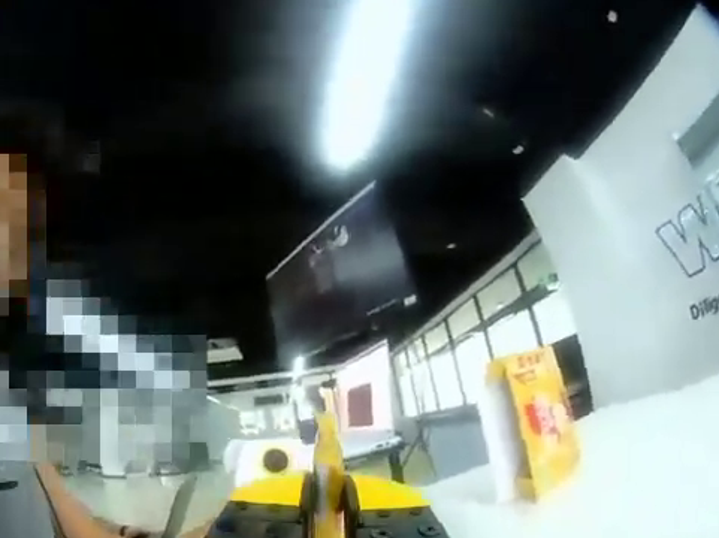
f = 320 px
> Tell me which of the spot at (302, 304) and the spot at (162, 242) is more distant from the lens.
spot at (162, 242)
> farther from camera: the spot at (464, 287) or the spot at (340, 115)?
spot at (464, 287)
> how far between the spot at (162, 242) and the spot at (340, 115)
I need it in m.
1.76
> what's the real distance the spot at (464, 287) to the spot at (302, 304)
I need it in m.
3.73
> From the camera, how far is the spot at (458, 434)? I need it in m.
3.53
